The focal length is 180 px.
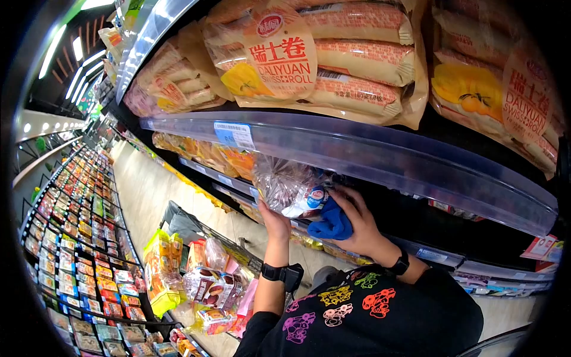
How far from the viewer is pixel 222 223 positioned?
1.806 metres

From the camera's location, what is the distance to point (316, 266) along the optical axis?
1320 millimetres

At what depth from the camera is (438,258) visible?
28.7 centimetres

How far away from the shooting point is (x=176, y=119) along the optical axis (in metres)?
0.310

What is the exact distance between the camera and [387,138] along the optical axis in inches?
4.75

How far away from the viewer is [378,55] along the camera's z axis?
8.6 centimetres

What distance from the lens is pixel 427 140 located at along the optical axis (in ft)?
0.337

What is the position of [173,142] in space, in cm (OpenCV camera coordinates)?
(-41.4, -12.5, 53.6)

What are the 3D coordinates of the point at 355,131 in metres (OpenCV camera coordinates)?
(0.050, -0.037, 0.137)

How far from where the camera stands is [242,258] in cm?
90.3

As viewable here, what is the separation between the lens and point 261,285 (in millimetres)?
359

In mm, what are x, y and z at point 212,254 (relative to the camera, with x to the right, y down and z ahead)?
(-314, 301, 628)

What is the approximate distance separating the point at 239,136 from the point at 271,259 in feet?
0.881
